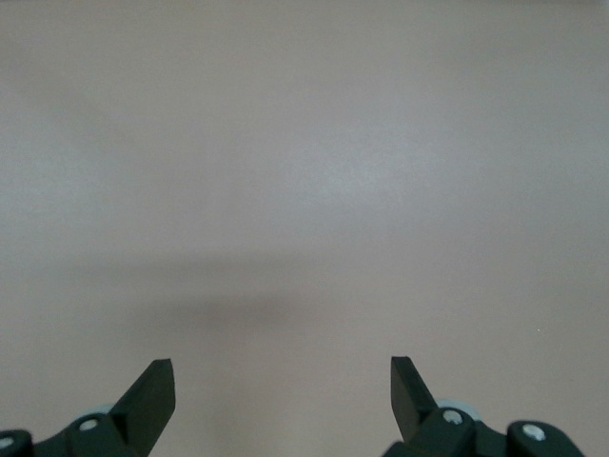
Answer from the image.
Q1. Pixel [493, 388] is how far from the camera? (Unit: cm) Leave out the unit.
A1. 64.3

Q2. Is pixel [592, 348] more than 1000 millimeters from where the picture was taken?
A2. No

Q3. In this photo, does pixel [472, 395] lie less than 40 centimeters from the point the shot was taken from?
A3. No

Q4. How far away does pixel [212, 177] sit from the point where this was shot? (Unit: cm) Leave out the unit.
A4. 62.2

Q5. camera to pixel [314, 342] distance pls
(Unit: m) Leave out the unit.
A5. 0.642

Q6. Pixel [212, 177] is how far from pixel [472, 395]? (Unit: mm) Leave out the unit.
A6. 591

